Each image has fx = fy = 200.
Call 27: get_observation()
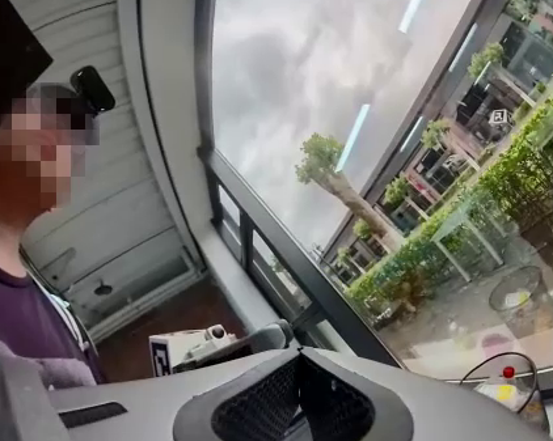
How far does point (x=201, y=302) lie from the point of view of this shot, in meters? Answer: approx. 2.40 m
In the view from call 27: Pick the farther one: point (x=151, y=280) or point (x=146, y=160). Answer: point (x=151, y=280)
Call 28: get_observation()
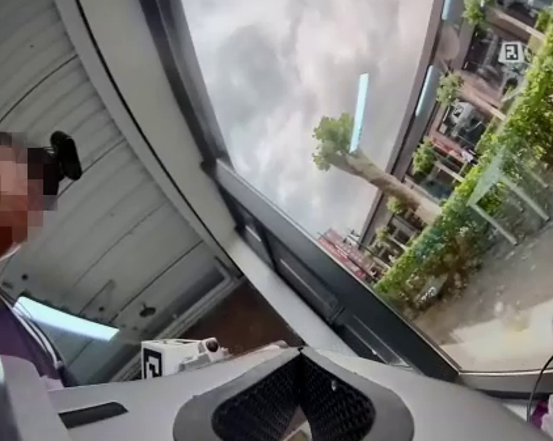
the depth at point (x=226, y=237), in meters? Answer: approx. 2.10 m
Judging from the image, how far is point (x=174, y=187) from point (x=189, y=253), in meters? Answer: approx. 0.88 m
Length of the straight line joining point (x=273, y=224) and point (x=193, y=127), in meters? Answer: approx. 0.87 m
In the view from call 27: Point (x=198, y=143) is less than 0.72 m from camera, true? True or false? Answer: false
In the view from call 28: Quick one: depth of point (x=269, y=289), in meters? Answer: approx. 1.67 m
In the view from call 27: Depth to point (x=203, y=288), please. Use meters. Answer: approx. 2.52 m
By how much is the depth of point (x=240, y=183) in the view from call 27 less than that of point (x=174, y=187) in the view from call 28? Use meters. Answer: 0.29 m
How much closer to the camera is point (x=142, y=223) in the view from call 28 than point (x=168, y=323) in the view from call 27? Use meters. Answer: 0.57 m
